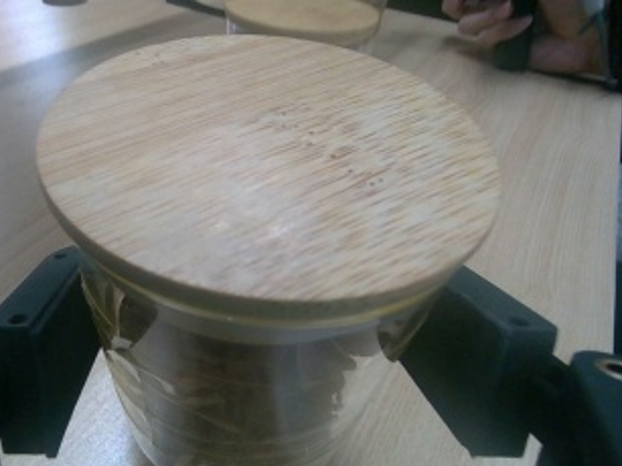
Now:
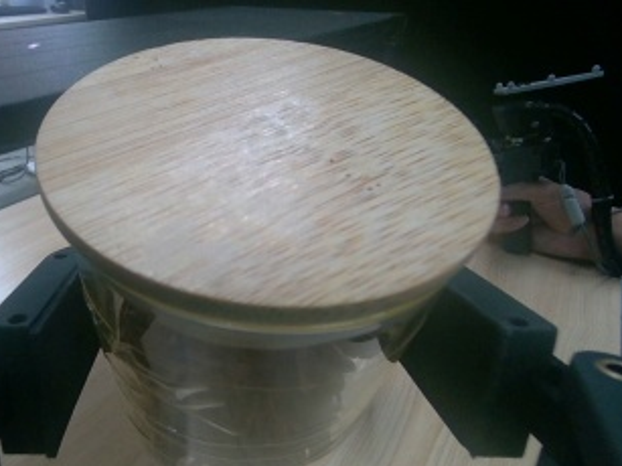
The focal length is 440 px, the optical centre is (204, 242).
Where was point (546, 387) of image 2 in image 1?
on the gripper
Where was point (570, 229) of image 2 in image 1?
[579, 27]
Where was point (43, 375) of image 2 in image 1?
on the gripper
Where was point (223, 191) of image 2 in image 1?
moved
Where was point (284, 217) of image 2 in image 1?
moved
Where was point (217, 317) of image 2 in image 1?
on the gripper
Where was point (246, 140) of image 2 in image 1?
moved
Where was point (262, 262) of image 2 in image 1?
moved
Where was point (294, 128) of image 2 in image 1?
moved
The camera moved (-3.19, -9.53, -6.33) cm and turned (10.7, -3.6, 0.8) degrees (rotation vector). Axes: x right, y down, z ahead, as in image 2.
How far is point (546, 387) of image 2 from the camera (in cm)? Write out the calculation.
In image 1: it moves with the camera, so can't triangulate
Estimated depth ~ 6.6 cm
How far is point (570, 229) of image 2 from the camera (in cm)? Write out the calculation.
In image 1: (579, 27)
Lens distortion: small
With the camera's turn undone = (579, 27) rotated by (-10.7, 3.6, -0.8) degrees = (597, 107)
Parallax in y = 107 - 229 = -122 px
Pixels from centre = 107 - 242 = -135 px
Depth = (focal length * move down - pixels from centre * move ahead) / parallax = (440 * (-9.53) - (-135) * (-6.33)) / (-122) = (-4193.2 - 854.55) / (-122) = -5047.75 / (-122) = 41.4 cm
